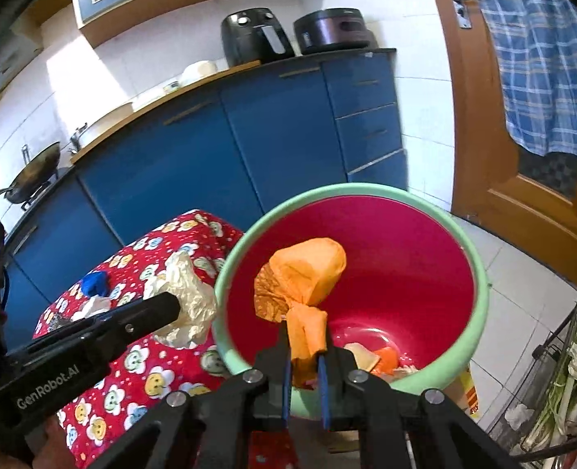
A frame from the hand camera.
Question: Depth reading at the spot at <333, 119>, in mm? Leave out the unit.
Answer: 859

Question: Is the spot at <272, 99> at a shallower depth than the spot at <175, 263>? (Y/N)
Answer: N

Question: When you look at this photo, can you tell me which of the two, the spot at <164, 362> or the spot at <442, 160>, is positioned farther away from the camera that took it?
Answer: spot at <442, 160>

